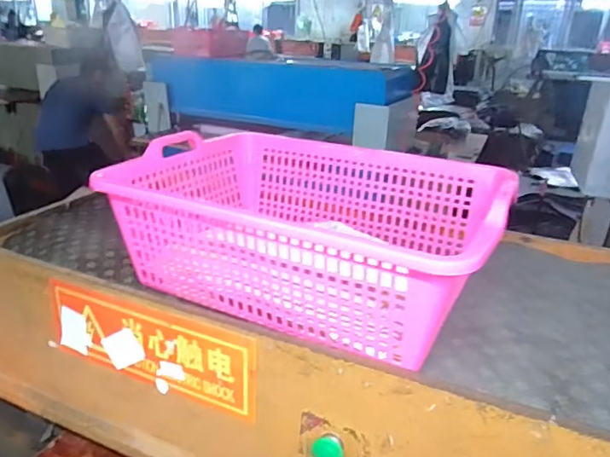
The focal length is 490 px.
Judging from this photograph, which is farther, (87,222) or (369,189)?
(87,222)

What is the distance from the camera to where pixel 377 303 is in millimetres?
514

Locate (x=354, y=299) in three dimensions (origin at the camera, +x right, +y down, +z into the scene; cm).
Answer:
(5.3, 7.7, 52.6)

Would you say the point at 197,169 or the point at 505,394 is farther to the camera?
the point at 197,169

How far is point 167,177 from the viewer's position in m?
0.761

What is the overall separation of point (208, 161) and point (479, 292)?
0.490 metres

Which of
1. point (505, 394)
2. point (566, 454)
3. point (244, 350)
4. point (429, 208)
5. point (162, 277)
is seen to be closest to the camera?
point (566, 454)

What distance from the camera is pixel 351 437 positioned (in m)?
0.587

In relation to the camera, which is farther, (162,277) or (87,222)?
(87,222)

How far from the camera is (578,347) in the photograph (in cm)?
62.2

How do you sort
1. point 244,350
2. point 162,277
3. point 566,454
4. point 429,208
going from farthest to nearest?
1. point 429,208
2. point 162,277
3. point 244,350
4. point 566,454

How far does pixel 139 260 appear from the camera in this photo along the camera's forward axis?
679 millimetres

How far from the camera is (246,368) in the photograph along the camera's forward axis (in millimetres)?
617

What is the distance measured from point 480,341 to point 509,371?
0.185ft

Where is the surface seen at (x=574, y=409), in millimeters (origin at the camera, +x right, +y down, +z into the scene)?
(289, 194, 525)

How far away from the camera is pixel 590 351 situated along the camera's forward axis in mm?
615

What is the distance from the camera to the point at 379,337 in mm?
537

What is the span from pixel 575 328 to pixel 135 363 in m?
0.624

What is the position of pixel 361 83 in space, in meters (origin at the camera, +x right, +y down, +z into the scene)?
(0.323, -0.834, 2.807)

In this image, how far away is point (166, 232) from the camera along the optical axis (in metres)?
0.623

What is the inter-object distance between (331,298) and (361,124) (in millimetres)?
2325

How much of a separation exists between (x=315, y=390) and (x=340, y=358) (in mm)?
64

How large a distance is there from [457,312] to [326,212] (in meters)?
0.311
